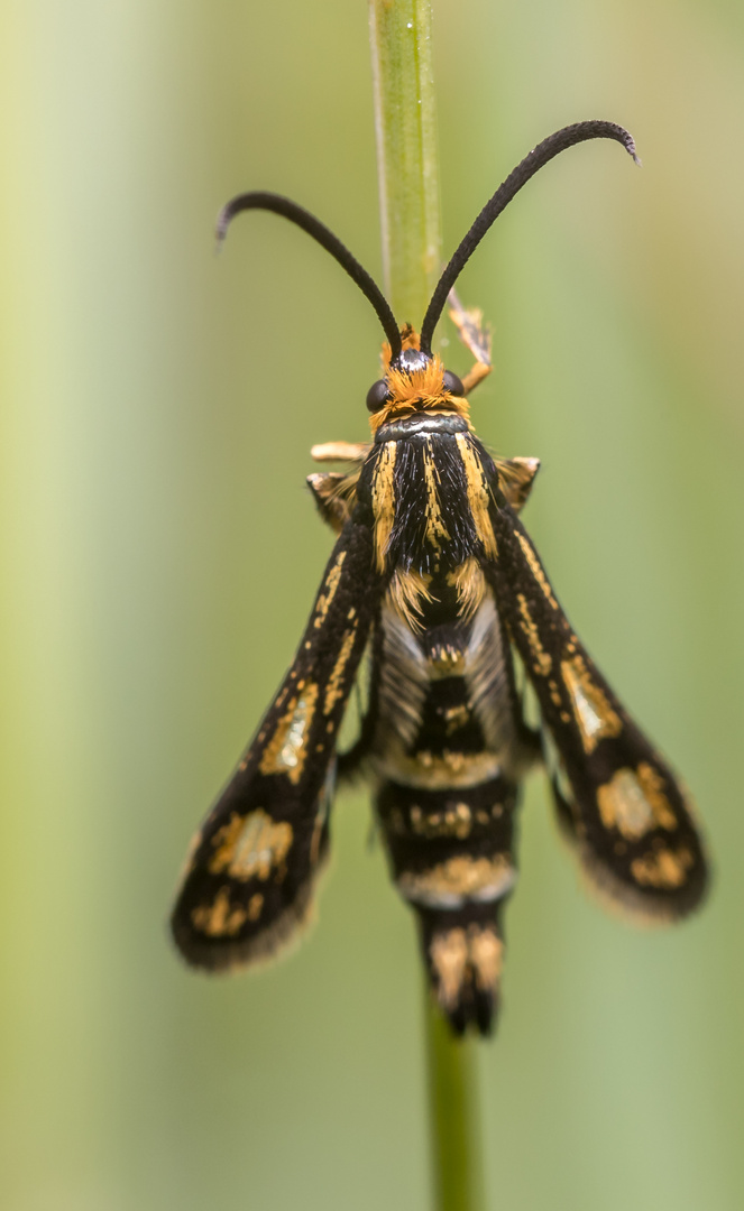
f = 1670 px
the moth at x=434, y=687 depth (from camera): 0.024 metres
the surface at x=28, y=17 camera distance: 0.027 metres
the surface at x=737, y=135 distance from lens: 0.028 metres
